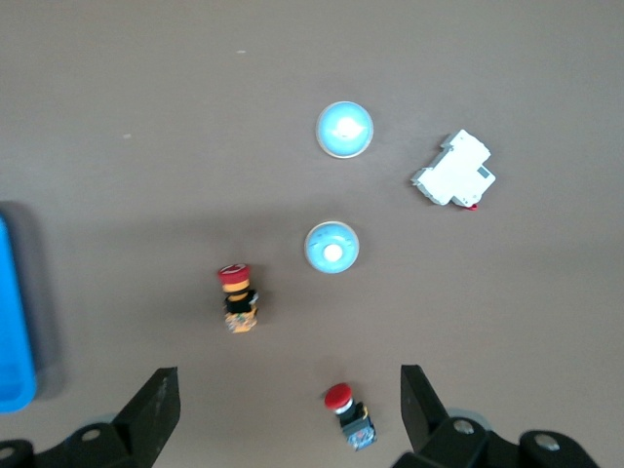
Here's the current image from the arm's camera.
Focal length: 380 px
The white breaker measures 81mm across.
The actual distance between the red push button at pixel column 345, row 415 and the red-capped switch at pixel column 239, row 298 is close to 201mm.
